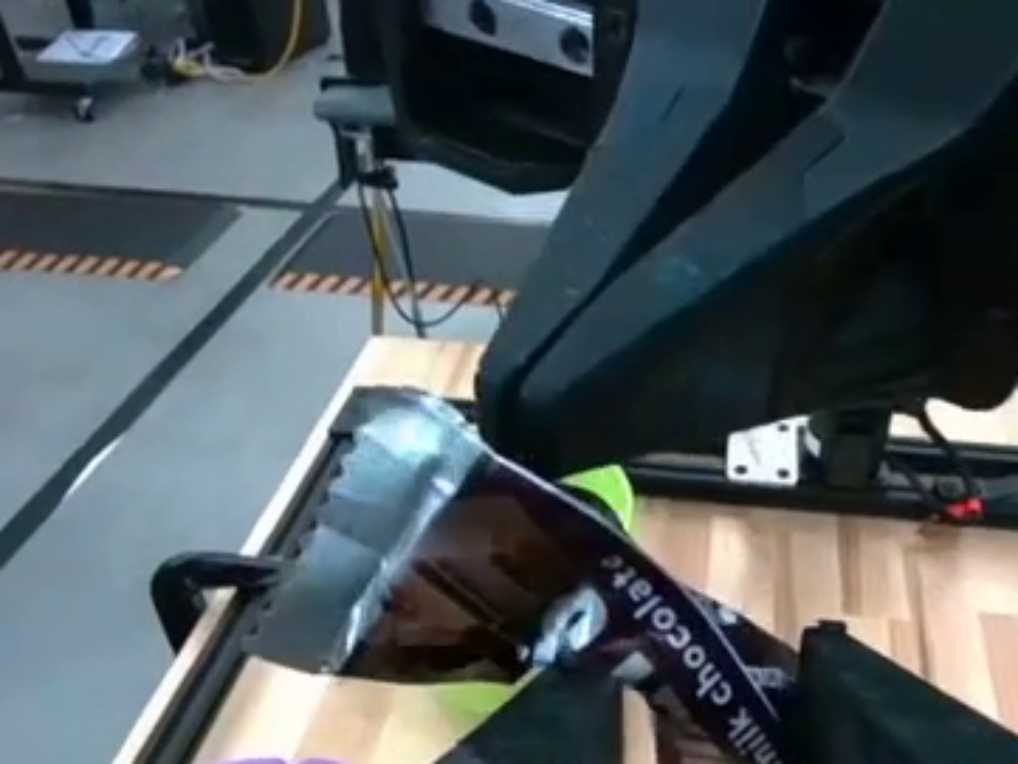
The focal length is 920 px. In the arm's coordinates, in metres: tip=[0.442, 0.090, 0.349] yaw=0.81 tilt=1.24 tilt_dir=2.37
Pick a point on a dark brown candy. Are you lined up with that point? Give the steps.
Dark brown candy: pixel (565, 601)
Spot straight below the gripper: (715, 667)
Offset right in the picture ≈ -0.017 m
Offset up in the picture ≈ -0.005 m, after correcting for the viewing angle (in raw pixels, the point is above the landing spot)
Picture right, in the arm's axes = (cos(yaw), sin(yaw)) = (cos(0.81), sin(0.81)) = (0.689, 0.724)
Picture up, in the arm's axes = (-sin(yaw), cos(yaw)) = (-0.724, 0.689)
Move = offset right * picture right + offset up * picture up = -0.017 * (0.689, 0.724) + (-0.005) * (-0.724, 0.689) = (-0.008, -0.016) m
Target = tip + move = (0.442, 0.090) + (-0.008, -0.016) = (0.434, 0.074) m
Length of the move = sqrt((-0.008)^2 + (-0.016)^2) = 0.018 m
Lined up (within 0.02 m)? 0.018 < 0.02, so yes
